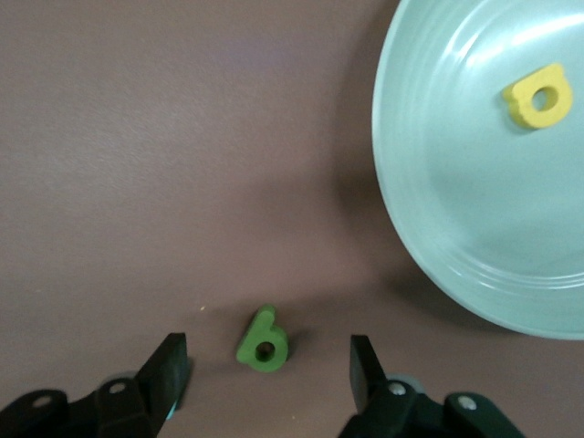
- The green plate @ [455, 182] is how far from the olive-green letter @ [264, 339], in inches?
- 4.8 in
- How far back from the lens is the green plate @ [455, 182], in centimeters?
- 16.8 cm
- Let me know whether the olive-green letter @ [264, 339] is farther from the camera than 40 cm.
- no
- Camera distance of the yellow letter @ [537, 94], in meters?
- 0.160 m
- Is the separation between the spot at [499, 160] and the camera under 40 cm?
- yes
